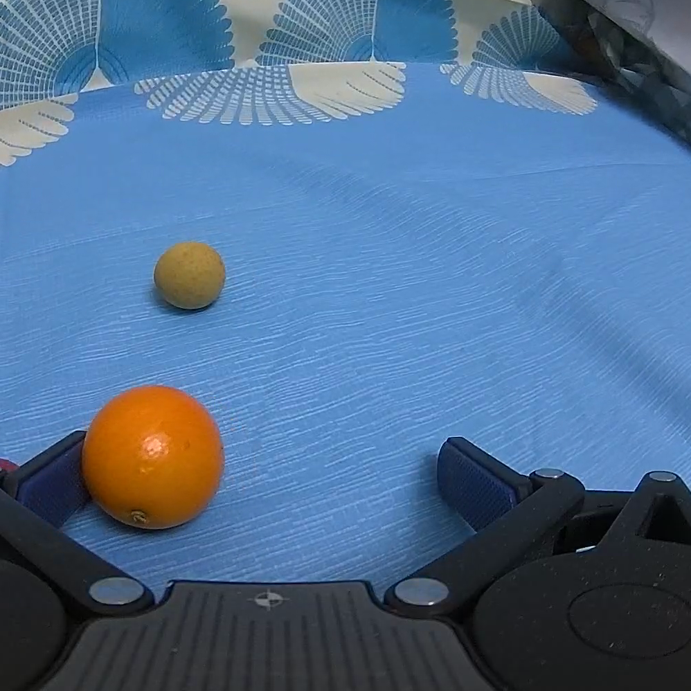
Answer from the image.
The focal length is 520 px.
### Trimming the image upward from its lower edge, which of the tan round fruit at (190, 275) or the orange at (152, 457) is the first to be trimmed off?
the orange

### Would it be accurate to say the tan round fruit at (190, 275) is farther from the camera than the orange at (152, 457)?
yes

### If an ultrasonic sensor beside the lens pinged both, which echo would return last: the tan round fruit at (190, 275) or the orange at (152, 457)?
the tan round fruit

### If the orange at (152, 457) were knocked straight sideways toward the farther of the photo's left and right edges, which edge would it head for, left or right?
right

